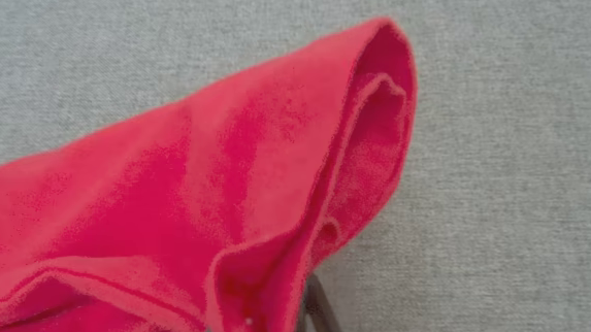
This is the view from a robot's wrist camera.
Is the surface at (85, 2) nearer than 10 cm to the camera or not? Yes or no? No
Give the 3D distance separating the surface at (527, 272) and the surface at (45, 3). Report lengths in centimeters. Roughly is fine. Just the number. 21
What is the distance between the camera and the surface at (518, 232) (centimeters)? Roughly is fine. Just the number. 15
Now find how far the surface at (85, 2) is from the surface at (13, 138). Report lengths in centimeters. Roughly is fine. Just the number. 7
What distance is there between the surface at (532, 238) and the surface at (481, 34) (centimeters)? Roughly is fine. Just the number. 8
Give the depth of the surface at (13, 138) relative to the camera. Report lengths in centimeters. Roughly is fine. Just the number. 18
